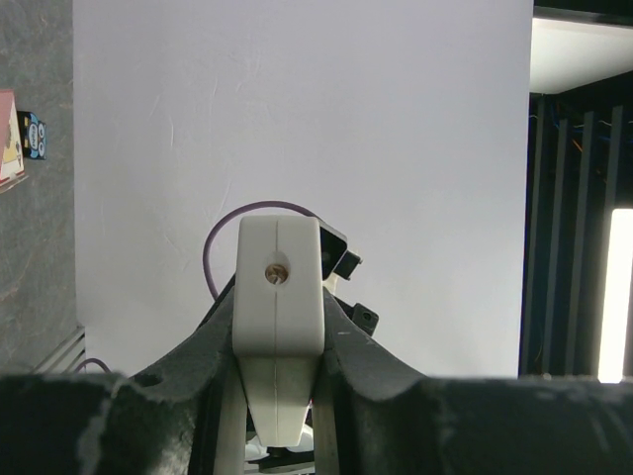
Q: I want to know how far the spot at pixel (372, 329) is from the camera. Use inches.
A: 14 in or so.
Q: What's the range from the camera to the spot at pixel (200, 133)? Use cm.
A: 79 cm, roughly.
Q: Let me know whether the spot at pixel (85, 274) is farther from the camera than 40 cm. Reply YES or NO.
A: YES.
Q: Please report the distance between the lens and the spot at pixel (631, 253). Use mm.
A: The spot at pixel (631, 253) sits about 2040 mm away.
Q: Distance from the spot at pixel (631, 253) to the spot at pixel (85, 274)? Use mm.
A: I'd say 2256 mm.
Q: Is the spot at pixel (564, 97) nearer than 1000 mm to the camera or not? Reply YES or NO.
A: NO.
